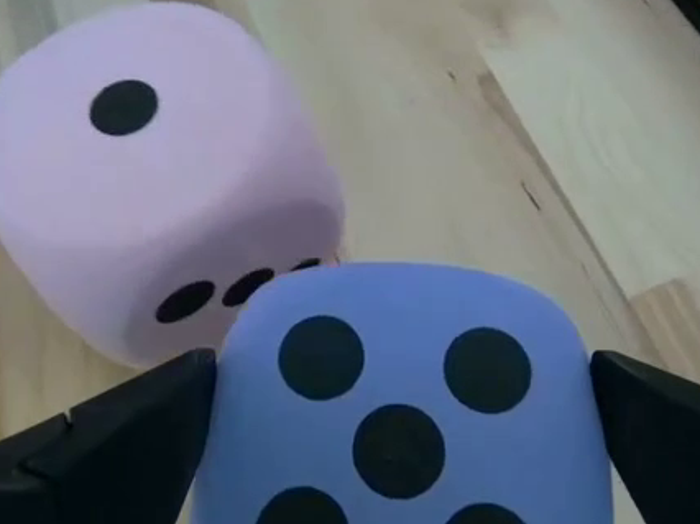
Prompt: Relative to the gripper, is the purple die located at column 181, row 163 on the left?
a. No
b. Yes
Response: b.

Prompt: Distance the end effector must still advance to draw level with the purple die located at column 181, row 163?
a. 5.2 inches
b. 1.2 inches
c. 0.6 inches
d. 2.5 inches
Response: b.

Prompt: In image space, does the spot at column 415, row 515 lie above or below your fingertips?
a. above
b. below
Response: b.

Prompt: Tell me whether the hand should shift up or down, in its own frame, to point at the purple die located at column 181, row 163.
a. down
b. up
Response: b.

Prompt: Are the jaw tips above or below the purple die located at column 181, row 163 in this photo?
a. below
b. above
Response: a.

